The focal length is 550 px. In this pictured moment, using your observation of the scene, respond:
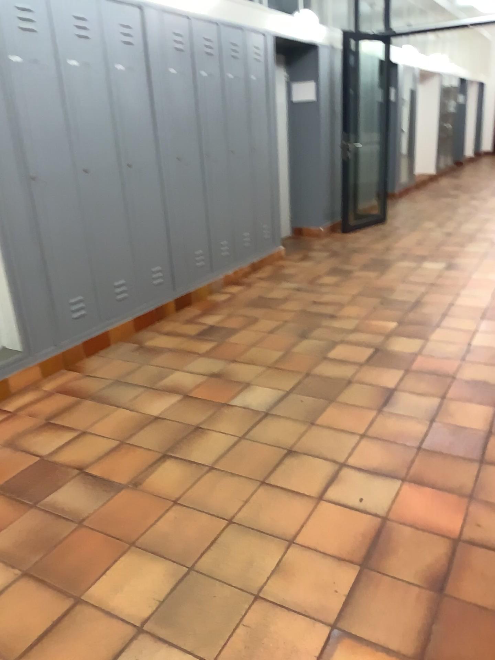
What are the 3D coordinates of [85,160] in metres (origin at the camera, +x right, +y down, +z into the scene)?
(-1.02, -1.03, 3.45)

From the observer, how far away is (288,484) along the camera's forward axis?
7.18 ft

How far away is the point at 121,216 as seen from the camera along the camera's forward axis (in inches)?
149

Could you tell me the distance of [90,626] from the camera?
1.60 meters

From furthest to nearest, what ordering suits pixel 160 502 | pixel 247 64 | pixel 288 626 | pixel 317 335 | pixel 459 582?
pixel 247 64 → pixel 317 335 → pixel 160 502 → pixel 459 582 → pixel 288 626

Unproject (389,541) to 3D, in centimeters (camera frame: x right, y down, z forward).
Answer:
(48, 74, 185)

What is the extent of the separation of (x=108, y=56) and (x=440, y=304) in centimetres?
295

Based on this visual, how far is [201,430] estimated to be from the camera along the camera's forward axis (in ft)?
8.65

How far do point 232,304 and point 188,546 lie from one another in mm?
2771

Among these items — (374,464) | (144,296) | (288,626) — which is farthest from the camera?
(144,296)

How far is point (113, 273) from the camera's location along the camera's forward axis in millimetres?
3783

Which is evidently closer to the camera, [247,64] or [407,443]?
[407,443]

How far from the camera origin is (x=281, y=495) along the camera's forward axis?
2.12m

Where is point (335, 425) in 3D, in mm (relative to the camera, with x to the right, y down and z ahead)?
(424, 490, 2609)

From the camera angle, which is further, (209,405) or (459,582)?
(209,405)

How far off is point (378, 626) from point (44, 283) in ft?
8.64

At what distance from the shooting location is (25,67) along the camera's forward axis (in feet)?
9.81

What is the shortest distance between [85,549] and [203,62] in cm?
378

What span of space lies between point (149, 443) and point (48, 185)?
169 cm

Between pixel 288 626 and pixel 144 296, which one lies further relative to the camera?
pixel 144 296

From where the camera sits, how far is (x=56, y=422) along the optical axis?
2.77m

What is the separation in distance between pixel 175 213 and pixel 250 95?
4.87 feet

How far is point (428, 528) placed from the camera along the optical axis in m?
1.90
